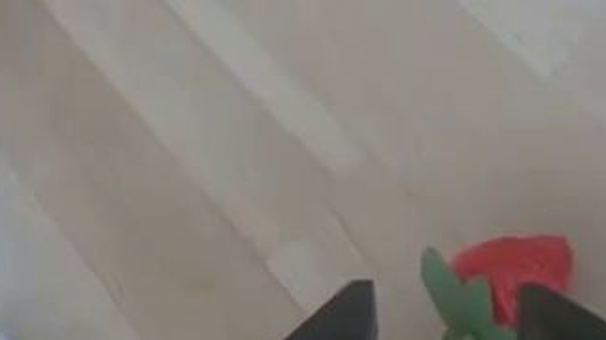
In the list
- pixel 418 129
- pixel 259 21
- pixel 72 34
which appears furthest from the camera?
pixel 72 34

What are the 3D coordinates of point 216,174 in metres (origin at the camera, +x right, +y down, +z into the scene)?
(-0.027, 0.002, 0.207)

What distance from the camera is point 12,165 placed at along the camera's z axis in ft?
0.80

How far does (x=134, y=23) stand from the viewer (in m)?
0.23

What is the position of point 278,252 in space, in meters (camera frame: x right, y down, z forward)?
(-0.007, 0.026, 0.194)

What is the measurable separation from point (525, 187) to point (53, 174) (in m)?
0.17

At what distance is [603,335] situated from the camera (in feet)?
0.25

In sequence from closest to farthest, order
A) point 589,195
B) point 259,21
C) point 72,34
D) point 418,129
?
point 589,195, point 418,129, point 259,21, point 72,34

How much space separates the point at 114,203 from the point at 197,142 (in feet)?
0.12

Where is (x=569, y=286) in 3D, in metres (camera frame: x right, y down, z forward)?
(0.072, 0.031, 0.157)

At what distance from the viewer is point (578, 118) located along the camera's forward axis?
16.2cm

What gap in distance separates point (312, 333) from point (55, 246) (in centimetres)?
17.1

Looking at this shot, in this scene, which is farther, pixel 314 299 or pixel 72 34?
pixel 72 34

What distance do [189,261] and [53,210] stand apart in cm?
5.9

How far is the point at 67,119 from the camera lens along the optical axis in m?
0.24

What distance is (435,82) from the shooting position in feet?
0.59

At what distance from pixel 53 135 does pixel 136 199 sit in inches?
1.74

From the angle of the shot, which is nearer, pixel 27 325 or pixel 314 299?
pixel 314 299

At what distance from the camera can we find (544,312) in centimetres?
9.1

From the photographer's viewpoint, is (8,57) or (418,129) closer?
(418,129)

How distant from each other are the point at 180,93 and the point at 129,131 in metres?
0.02

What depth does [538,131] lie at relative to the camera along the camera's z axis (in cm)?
16.6

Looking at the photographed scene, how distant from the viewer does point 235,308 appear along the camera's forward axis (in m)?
0.20
